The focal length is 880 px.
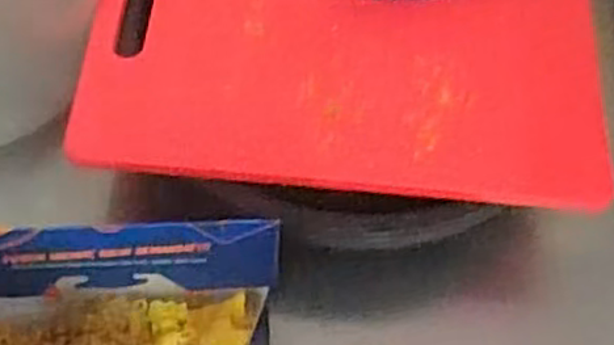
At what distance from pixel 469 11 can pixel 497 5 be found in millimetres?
22

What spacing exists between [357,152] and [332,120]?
3.0cm

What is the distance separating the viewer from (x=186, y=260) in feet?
1.498

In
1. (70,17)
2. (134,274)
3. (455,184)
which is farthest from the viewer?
(70,17)

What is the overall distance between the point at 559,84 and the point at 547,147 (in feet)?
0.178

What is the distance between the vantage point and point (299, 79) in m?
0.583

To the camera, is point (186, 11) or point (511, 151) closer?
point (511, 151)

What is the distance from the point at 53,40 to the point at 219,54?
116 millimetres

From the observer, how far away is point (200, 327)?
1.722ft

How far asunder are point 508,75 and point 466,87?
0.100ft

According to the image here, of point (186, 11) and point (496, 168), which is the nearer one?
point (496, 168)

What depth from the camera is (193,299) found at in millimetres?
544

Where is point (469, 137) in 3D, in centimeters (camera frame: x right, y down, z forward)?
(10.1, -2.2, 55.0)

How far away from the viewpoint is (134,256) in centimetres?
45.4

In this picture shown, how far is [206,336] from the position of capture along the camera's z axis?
521 mm

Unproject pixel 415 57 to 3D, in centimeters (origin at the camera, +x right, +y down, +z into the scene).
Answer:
(7.2, -7.7, 58.4)

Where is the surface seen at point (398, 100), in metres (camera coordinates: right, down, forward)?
(0.059, -0.047, 0.570)

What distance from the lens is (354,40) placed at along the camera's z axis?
0.592 metres

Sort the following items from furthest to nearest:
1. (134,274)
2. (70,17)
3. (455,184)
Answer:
(70,17) > (455,184) > (134,274)

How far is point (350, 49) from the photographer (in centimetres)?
58.9

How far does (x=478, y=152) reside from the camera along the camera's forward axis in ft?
1.785

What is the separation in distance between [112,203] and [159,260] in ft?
0.724
